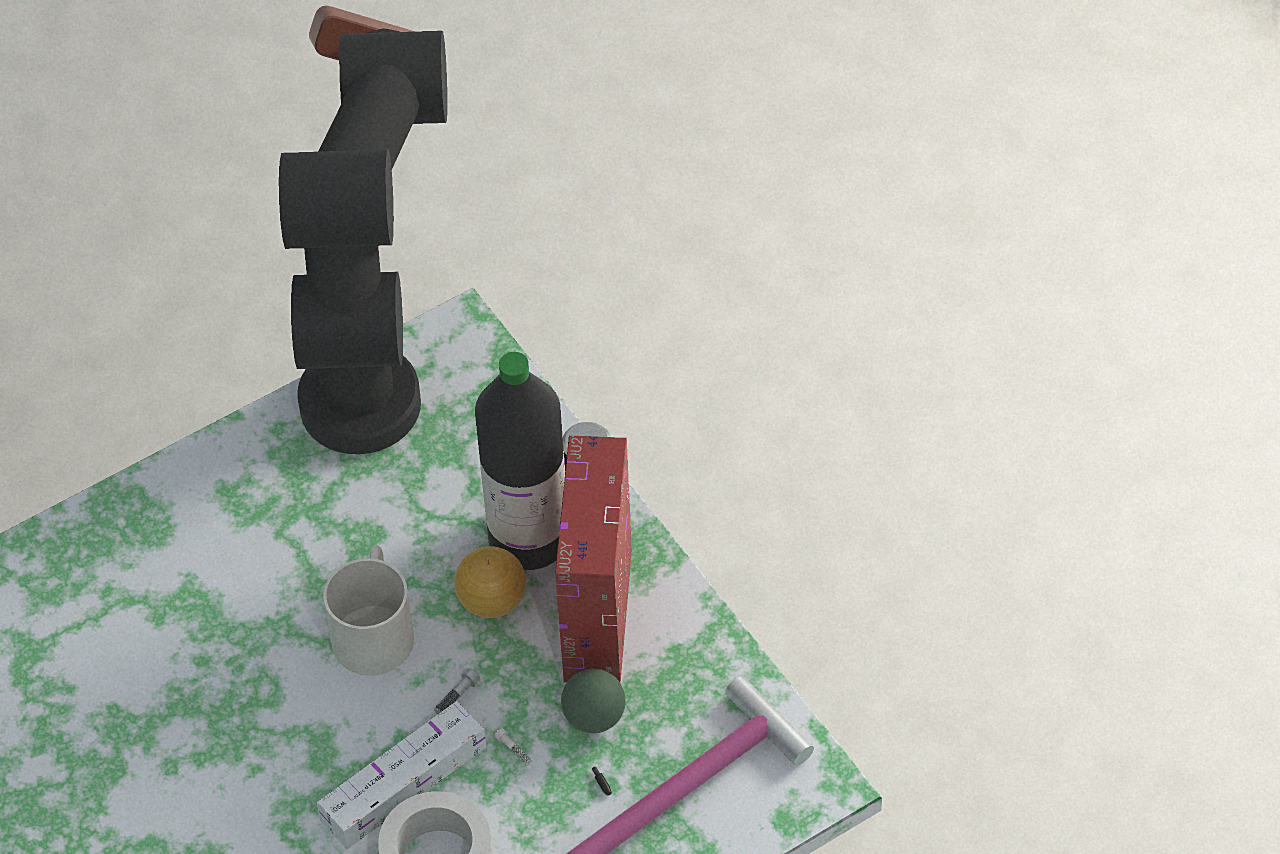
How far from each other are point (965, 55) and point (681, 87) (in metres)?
0.411

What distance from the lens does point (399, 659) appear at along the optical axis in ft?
11.984

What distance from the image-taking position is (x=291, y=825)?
355.3 centimetres

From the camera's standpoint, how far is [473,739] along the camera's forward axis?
140.52 inches

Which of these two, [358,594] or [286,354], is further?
[286,354]

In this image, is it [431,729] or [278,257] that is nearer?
[431,729]

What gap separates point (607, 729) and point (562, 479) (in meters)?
0.268

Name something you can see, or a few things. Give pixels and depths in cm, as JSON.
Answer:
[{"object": "mug", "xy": [369, 615], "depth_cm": 369.5}, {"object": "ball", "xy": [593, 701], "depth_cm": 355.9}]

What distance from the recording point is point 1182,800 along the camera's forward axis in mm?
4273

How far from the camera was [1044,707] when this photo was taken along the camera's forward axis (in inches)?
171.46

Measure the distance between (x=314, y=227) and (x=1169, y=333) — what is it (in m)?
1.510

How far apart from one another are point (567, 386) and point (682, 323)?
0.186 metres

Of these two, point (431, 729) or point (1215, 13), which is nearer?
point (431, 729)

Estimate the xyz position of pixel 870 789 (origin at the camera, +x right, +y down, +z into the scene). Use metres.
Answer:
(0.236, 0.371, 3.562)

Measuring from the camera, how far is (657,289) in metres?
4.756

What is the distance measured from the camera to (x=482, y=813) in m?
3.501

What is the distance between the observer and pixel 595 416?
15.203ft

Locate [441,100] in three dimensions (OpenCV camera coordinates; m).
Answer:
(-0.216, -0.355, 3.789)
